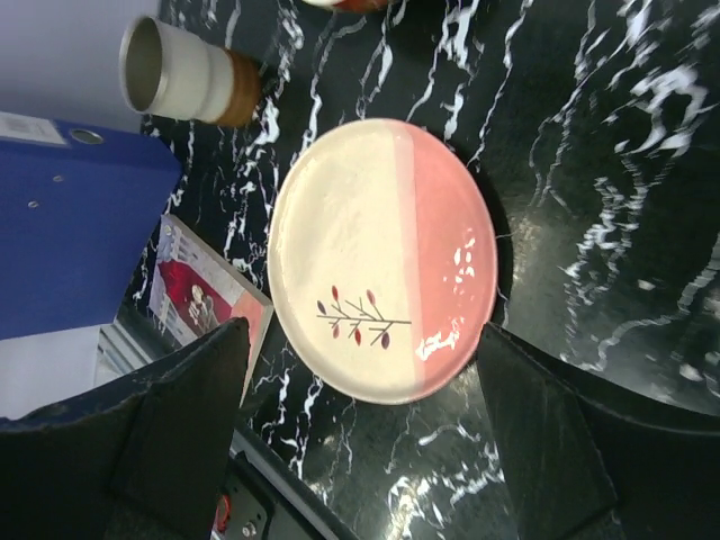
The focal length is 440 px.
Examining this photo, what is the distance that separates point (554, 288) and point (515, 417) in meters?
0.17

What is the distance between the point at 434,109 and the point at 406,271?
113mm

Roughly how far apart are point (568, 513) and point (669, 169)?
208 mm

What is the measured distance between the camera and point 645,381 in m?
0.24

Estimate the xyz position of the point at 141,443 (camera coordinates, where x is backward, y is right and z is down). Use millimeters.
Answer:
(-79, -40, 30)

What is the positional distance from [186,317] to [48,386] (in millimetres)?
320

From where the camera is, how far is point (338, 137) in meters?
0.34

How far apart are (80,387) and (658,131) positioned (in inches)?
31.12

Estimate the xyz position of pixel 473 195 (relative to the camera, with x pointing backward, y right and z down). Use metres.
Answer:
(-0.273, 0.067, -0.049)

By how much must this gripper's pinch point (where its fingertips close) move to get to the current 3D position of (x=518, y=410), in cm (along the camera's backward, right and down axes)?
(4.1, 4.0, 1.4)

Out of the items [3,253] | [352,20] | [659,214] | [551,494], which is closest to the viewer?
[551,494]

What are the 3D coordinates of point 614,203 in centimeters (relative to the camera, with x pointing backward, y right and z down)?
(-23.9, 13.7, -3.9)

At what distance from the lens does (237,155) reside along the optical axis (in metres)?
0.43

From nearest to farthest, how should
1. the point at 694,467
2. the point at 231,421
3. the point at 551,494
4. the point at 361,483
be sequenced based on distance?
1. the point at 694,467
2. the point at 551,494
3. the point at 231,421
4. the point at 361,483

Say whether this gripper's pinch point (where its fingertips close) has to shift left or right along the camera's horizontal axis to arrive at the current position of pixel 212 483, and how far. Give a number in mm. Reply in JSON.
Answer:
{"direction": "left", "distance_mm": 38}

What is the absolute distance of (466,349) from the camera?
287mm

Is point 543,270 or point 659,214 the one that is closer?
point 659,214

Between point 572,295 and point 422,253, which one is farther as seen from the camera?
point 422,253

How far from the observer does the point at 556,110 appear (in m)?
0.25

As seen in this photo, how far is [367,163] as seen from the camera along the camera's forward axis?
32.7cm

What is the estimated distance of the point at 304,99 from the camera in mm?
373

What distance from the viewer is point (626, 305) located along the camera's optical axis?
0.24 m

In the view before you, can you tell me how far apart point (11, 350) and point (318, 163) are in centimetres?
52.3

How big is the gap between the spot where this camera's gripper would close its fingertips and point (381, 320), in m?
0.18

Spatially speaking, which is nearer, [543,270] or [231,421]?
[231,421]

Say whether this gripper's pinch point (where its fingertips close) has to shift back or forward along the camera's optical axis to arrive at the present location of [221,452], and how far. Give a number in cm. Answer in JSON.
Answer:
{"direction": "back", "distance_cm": 2.8}

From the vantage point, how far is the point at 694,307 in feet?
0.72
